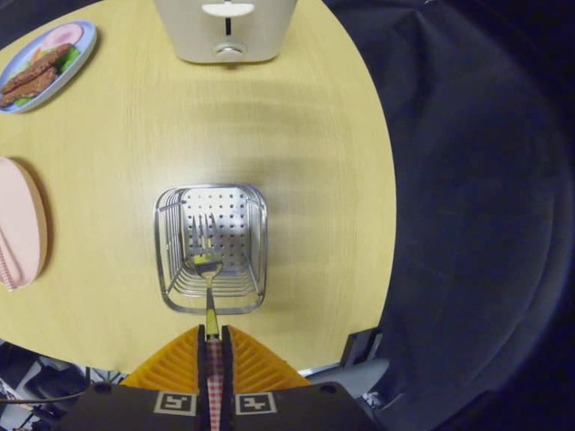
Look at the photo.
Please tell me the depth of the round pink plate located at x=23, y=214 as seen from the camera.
Close to 16.9 centimeters.

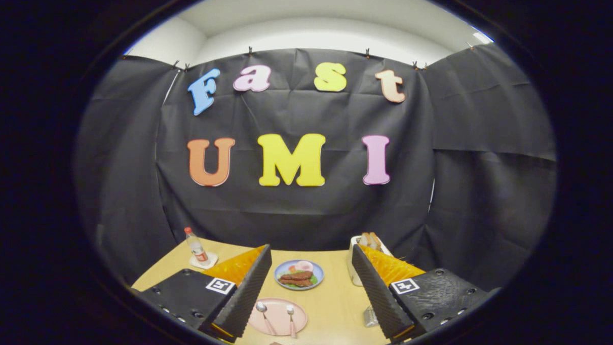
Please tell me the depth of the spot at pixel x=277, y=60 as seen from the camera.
Close to 86.9 centimeters.

